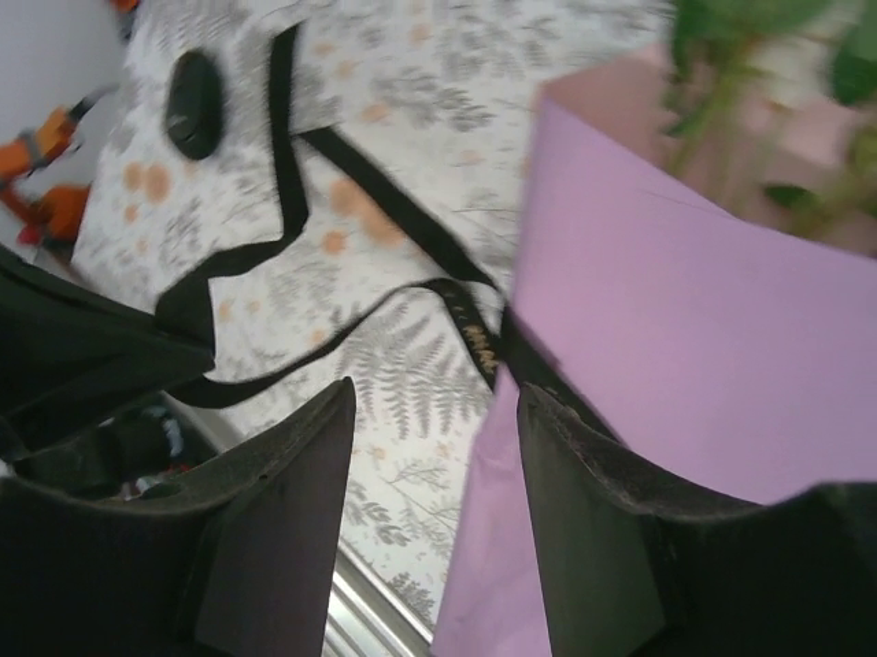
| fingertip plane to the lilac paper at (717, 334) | 8.6 centimeters |
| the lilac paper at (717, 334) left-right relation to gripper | right |
